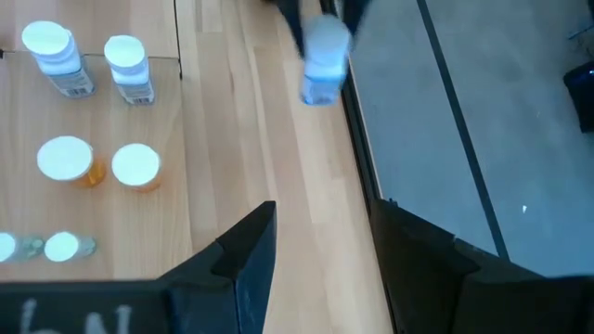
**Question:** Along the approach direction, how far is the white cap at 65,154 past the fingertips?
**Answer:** Approximately 18.2 centimeters

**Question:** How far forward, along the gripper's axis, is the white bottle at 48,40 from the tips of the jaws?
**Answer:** Approximately 22.6 centimeters

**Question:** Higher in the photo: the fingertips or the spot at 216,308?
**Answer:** The fingertips

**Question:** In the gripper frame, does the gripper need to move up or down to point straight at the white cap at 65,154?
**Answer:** Down

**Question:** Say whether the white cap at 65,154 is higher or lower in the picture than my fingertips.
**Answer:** Higher

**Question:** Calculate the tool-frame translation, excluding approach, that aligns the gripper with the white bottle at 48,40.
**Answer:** Left by 25.7 centimeters; up by 6.9 centimeters

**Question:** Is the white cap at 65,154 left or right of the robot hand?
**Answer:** Left

